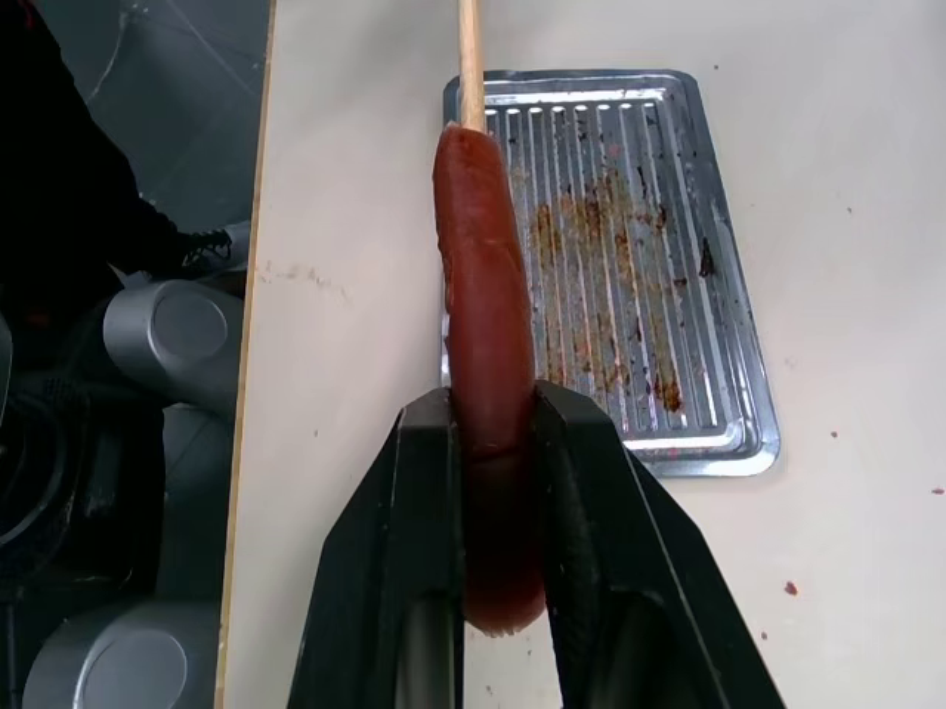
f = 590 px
Operator: To set a cup down right next to the ribbed silver tray near (642, 313), which side of the image should it go on, right or left?
Robot: Right.
Operator: Should a rope on the ribbed silver tray near (642, 313) be pulled leftwards to centre it in the frame?
Robot: Yes.
